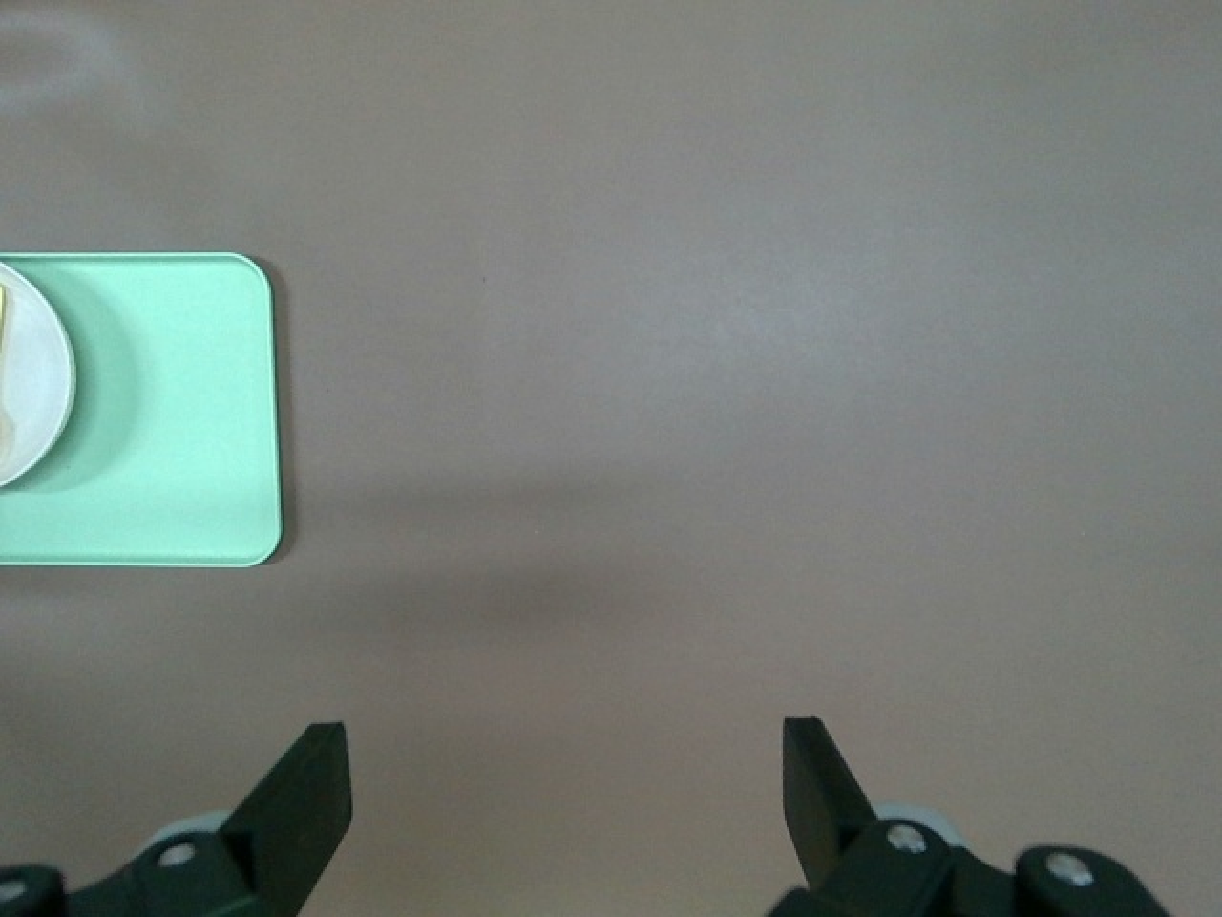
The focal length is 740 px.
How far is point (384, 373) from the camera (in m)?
0.621
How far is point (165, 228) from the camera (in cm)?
61.4
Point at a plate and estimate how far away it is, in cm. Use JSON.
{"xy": [35, 352], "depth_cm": 62.4}
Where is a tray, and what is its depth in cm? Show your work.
Position in the image: (159, 476)
Endpoints: (141, 255), (141, 564)
Size in the image = 564 - 255 = 309 px
Real size: about 26.5 cm
Distance from the camera = focal length * real size / size in the image = 740 * 26.5 / 309 = 63.5 cm
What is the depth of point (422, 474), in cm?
62.8
